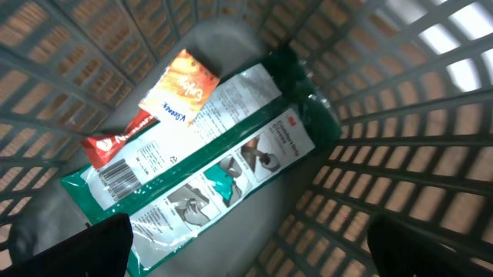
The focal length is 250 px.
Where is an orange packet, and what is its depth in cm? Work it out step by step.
Position in the image: (173, 101)
Edge pixels: (159, 120), (202, 65)
Size in the image = √((202 − 159)² + (120 − 65)²) = 70 px
Real size ≈ 7.4 cm
Distance from the camera = focal length × real size ÷ size in the image = 250 × 7.4 ÷ 70 = 26.4 cm
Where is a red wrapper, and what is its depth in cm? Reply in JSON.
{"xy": [102, 146], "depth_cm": 25.2}
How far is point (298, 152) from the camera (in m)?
0.311
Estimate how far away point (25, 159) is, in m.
0.201
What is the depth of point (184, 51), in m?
0.261
